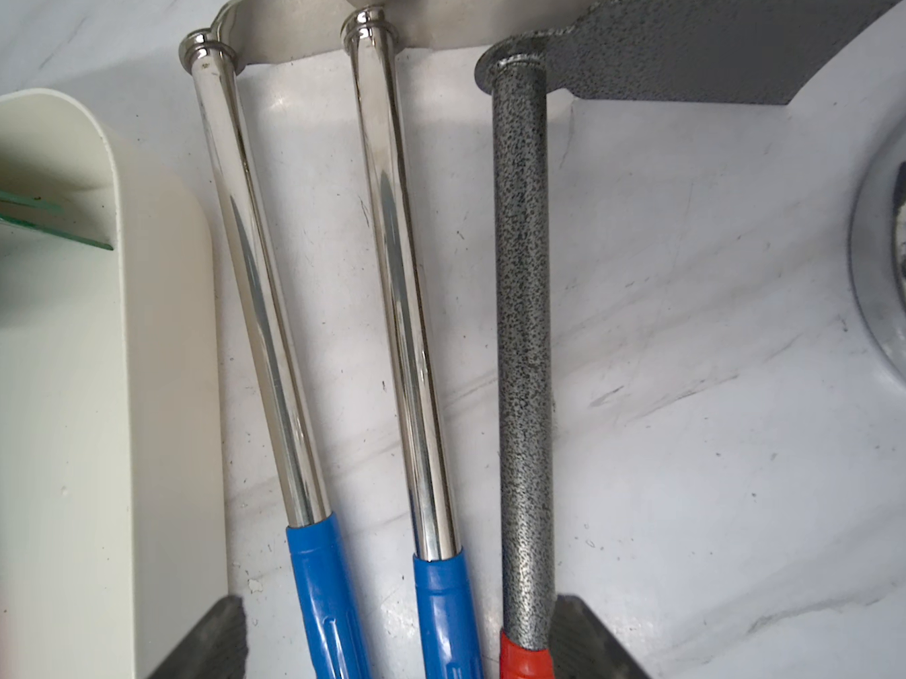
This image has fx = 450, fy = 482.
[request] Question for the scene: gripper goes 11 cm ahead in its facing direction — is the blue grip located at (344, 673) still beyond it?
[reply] no
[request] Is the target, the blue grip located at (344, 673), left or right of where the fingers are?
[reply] left
